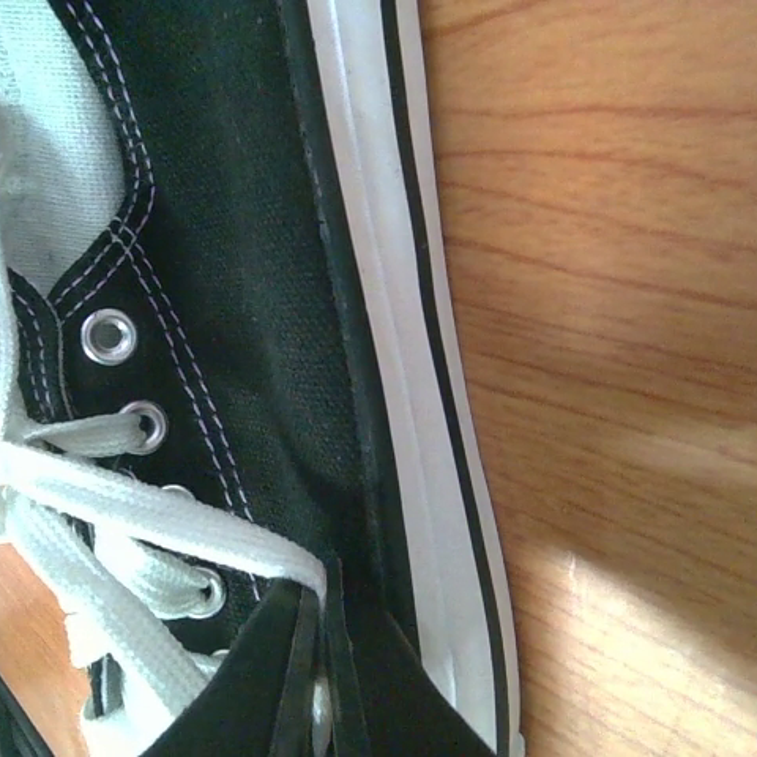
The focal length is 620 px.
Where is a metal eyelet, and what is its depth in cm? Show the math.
Location: (109, 331)
Endpoints: (108, 309), (108, 365)
Apparent size = 365 - 309 = 56 px
Physical size ~ 1.0 cm
Depth = focal length * physical size / apparent size = 620 * 1.0 / 56 = 11.1 cm
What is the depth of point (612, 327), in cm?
8.6
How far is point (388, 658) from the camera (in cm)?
6.3
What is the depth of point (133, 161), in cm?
11.2
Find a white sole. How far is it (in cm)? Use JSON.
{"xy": [477, 678], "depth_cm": 9.7}
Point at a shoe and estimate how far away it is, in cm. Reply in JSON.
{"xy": [178, 316], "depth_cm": 11.7}
